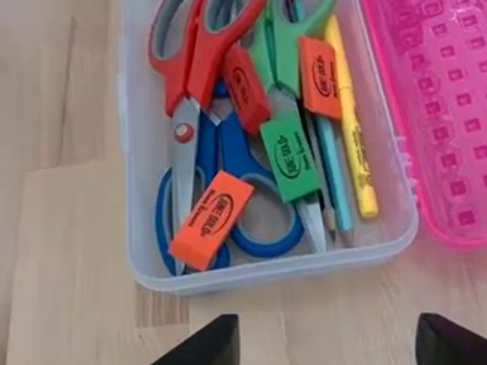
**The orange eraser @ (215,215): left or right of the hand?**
left

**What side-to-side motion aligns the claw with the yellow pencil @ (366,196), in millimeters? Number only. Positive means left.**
-32

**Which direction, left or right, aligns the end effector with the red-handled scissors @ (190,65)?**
left

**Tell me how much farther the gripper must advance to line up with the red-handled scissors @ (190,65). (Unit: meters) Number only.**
0.197

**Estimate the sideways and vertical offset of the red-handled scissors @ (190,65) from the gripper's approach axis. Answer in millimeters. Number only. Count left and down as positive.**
61, -57

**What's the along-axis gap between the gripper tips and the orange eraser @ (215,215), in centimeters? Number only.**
12.9

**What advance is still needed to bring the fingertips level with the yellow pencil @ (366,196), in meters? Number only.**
0.143

